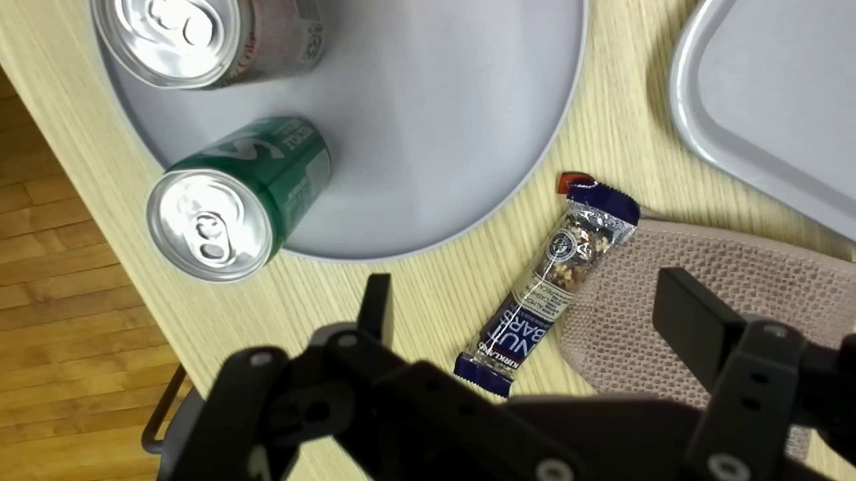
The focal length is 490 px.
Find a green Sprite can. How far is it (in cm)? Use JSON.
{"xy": [233, 196], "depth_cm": 19.9}
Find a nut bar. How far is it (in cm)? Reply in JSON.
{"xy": [596, 226], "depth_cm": 28.8}
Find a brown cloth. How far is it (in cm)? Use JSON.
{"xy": [783, 282], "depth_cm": 27.9}
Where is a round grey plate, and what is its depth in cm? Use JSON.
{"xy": [435, 92], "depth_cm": 28.0}
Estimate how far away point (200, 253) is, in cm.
21.0
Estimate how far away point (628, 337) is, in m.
0.308
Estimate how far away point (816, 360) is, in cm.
10.9
